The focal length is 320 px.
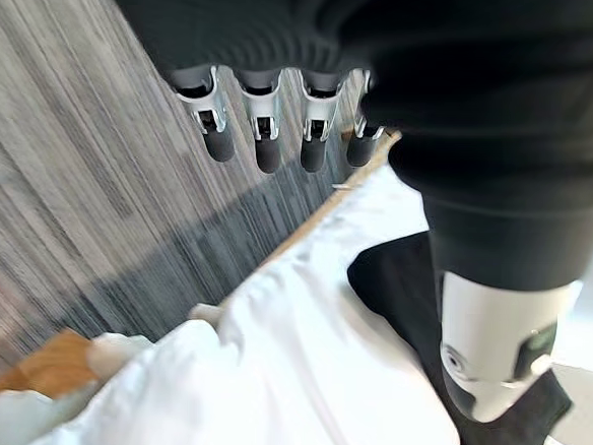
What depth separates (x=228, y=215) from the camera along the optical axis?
0.833 m

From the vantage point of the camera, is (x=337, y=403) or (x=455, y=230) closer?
(x=455, y=230)

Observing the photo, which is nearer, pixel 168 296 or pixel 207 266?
pixel 168 296

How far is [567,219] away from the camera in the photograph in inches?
2.03

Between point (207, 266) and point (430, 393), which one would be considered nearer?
point (430, 393)

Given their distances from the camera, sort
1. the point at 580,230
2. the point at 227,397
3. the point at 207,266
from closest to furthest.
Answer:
the point at 580,230 → the point at 227,397 → the point at 207,266

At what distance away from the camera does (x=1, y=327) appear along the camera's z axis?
0.495 m

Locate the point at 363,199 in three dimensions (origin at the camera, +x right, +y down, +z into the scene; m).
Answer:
(0.121, -0.041, 0.571)

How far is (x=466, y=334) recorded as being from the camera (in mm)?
76

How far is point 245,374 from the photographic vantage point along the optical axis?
27.3 centimetres

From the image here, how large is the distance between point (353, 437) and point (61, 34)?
0.728m

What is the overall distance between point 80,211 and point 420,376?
0.599 m

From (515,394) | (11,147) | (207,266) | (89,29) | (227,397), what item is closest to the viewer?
(515,394)

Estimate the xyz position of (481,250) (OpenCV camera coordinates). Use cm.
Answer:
(3.7, 0.6, 6.2)

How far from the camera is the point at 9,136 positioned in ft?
1.681

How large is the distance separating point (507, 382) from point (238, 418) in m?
0.222

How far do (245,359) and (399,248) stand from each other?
0.671 ft

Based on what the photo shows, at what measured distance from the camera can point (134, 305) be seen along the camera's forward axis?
648 millimetres

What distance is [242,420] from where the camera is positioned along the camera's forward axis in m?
0.242

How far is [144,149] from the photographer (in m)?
0.670

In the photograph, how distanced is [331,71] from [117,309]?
683 millimetres

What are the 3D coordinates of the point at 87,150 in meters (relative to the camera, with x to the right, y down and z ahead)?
(-0.369, -0.126, 0.592)

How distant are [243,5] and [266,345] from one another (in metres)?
0.297
